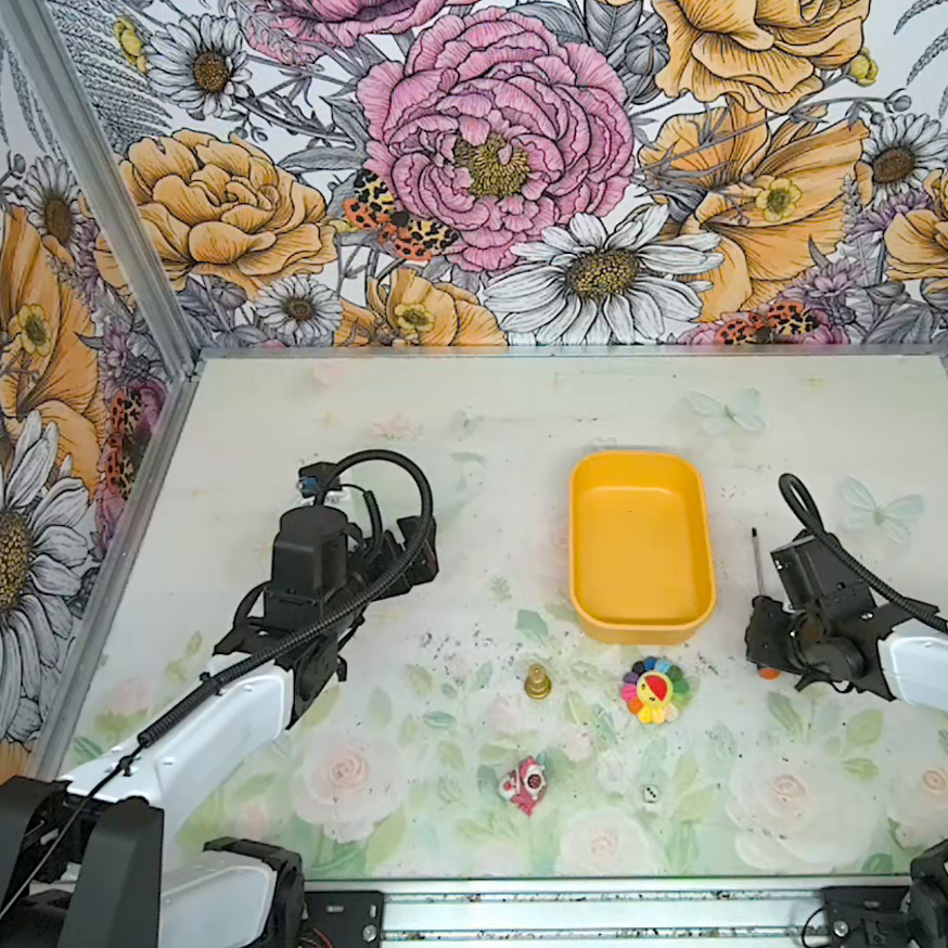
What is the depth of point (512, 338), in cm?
127.2
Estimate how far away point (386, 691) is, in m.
0.907
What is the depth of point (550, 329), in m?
1.258
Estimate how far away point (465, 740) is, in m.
0.873
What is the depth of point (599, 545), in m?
1.020
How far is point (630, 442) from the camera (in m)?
1.131
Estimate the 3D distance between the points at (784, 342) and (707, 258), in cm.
22.5
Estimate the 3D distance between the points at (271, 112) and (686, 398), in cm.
65.8
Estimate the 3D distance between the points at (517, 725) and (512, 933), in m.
0.191
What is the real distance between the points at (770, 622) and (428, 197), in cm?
67.0
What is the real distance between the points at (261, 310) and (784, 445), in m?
0.789
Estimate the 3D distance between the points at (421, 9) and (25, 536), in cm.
72.0
